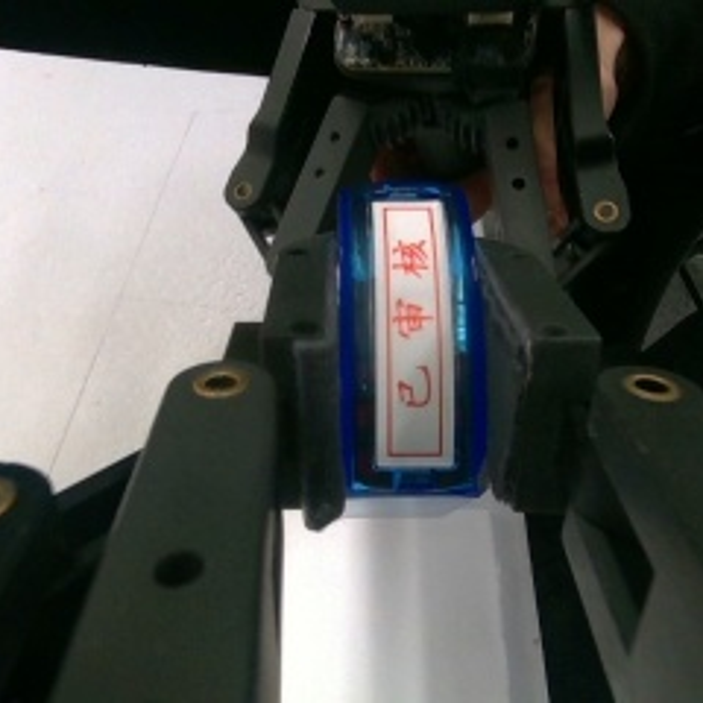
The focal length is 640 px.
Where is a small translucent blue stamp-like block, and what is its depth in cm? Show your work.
Location: (411, 300)
Opposite edges: (413, 186), (413, 493)
Span in pixels = 493 − 186 = 307 px
Real span ≈ 5.3 cm
Depth = focal length × real span ÷ span in pixels = 640 × 5.3 ÷ 307 = 11.0 cm
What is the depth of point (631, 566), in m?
0.075
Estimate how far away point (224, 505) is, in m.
0.061
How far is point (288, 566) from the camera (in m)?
0.246
